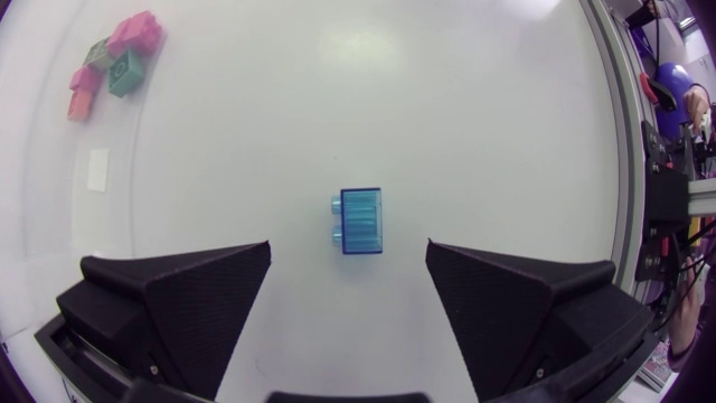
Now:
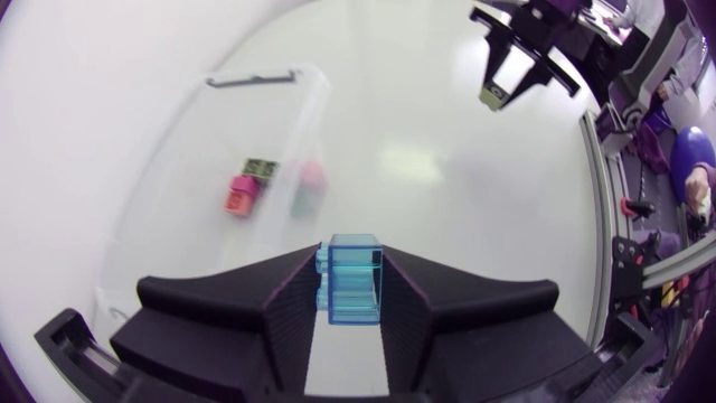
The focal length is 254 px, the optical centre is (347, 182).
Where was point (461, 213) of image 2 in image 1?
[382, 36]
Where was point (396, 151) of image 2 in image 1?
out of view
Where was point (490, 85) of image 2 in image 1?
out of view
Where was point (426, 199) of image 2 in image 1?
[314, 20]
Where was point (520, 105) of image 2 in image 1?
out of view
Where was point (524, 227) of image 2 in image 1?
[508, 71]
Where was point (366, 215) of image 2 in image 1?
[210, 63]
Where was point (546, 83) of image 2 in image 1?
out of view
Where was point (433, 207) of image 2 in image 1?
[326, 30]
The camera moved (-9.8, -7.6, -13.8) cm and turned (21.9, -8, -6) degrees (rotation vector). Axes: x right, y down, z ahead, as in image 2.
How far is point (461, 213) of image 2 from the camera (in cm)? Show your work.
In image 1: (382, 36)
Lens distortion: too large to triangulate
Depth ≈ 31.7 cm
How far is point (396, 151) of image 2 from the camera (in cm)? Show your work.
In image 1: out of view, so can't triangulate
Depth ≈ 37.4 cm
